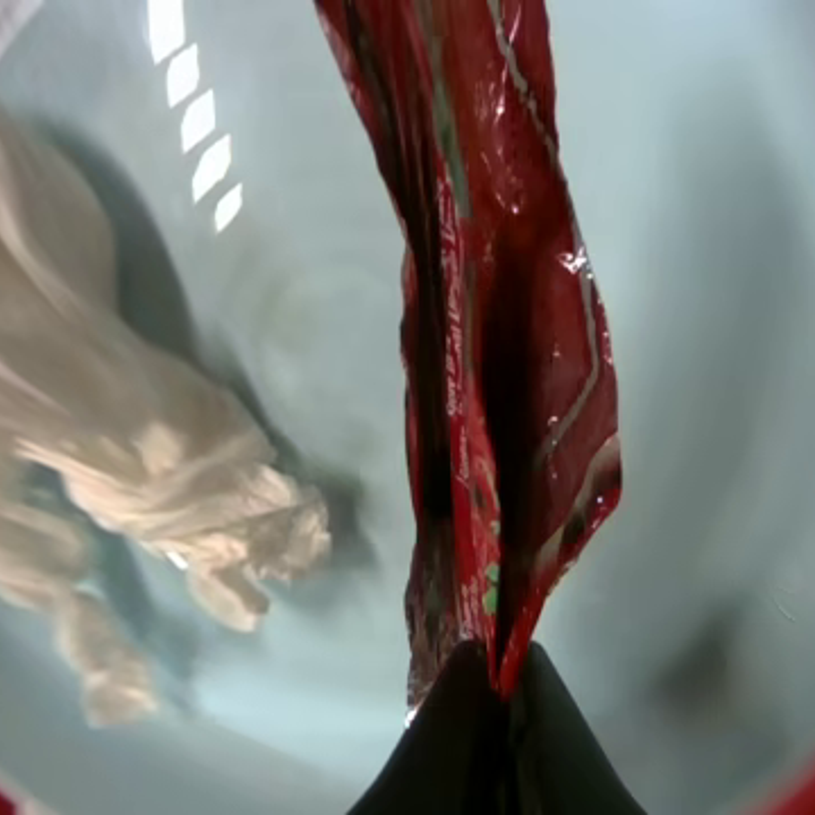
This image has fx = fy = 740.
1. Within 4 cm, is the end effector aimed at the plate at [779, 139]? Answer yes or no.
No
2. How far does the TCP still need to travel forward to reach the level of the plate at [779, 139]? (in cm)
Looks like 3.4 cm.
